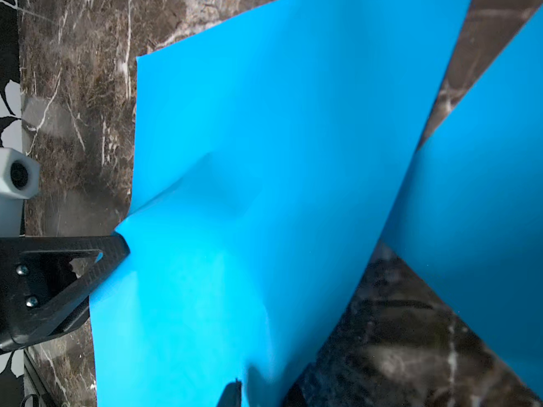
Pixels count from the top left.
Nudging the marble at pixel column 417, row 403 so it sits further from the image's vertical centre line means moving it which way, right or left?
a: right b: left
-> a: right
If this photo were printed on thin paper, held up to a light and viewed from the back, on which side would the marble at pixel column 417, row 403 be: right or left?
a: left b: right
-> a: left
